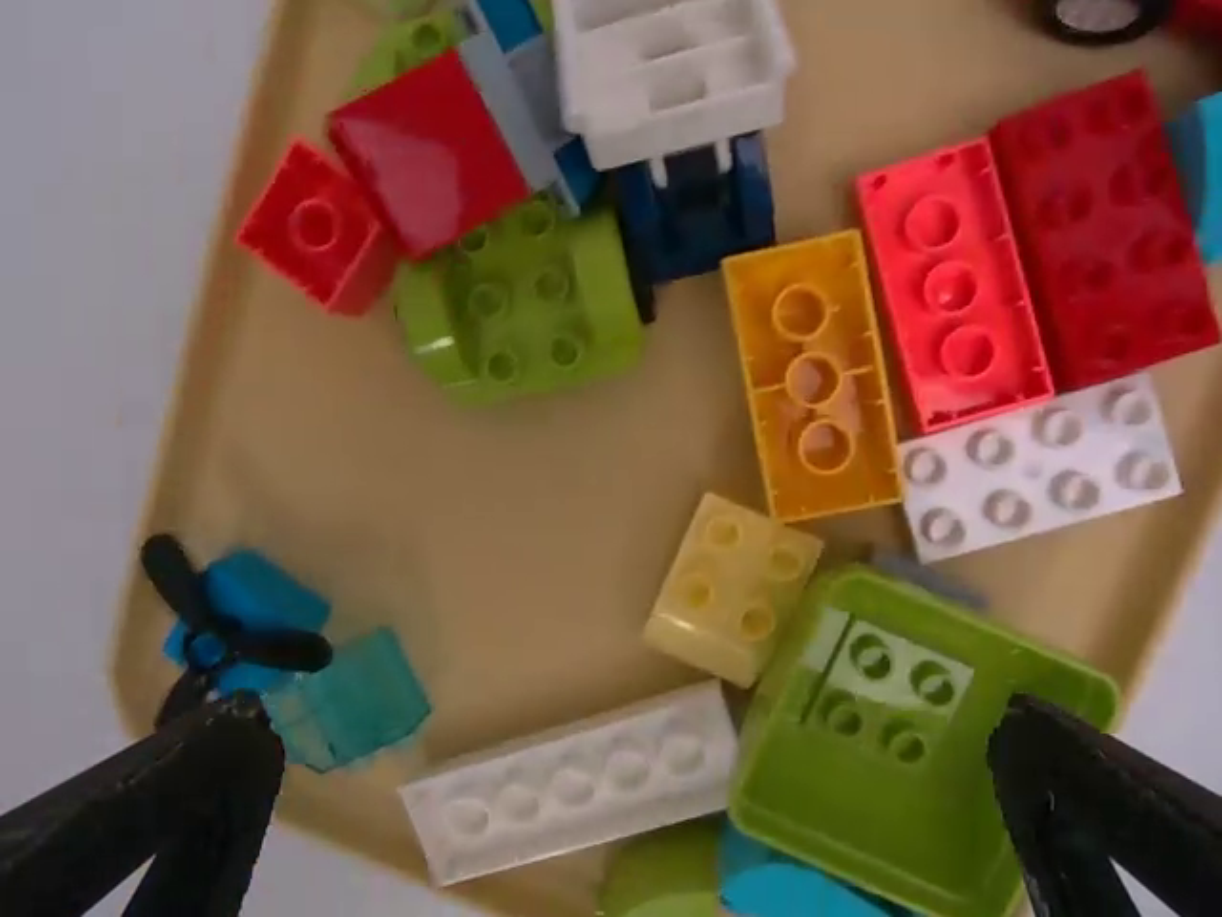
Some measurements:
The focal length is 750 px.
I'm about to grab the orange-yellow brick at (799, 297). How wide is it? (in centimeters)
Approximately 3.2 centimeters.
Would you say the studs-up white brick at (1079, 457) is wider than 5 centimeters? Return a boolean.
false
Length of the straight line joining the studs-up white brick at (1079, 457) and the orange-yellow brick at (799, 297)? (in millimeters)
It comes to 81 millimeters.
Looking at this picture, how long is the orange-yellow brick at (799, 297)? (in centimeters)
Looks like 6.4 centimeters.
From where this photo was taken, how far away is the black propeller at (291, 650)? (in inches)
7.9 inches or so.
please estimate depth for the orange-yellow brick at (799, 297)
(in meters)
The camera is 0.181 meters from the orange-yellow brick at (799, 297).
